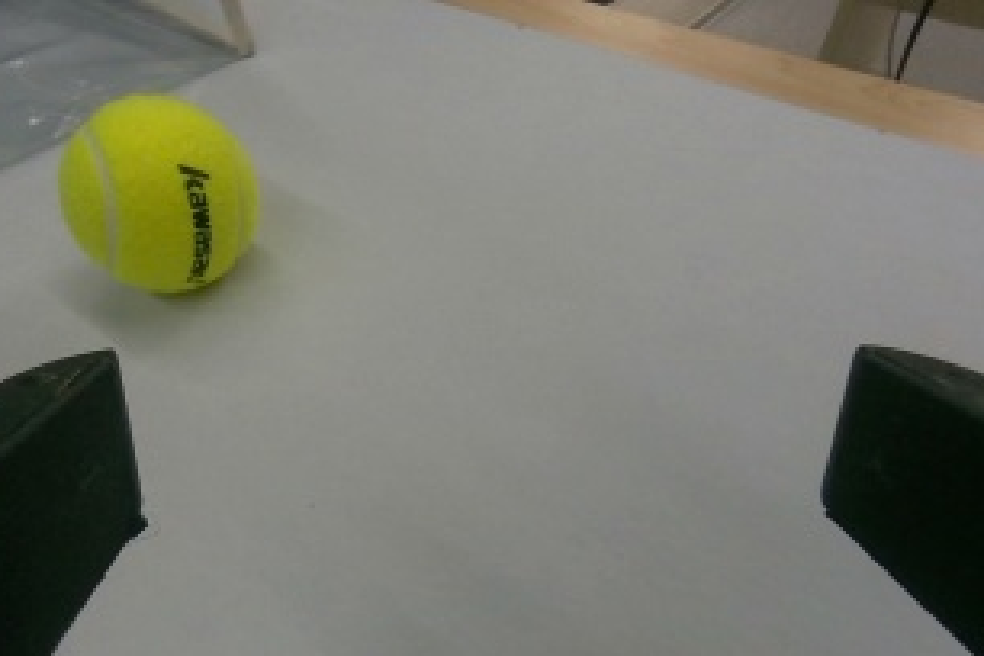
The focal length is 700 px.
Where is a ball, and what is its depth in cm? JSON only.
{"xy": [165, 194], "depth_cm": 22.4}
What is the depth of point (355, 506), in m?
0.205
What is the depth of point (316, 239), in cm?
28.8
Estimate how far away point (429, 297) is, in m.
0.263
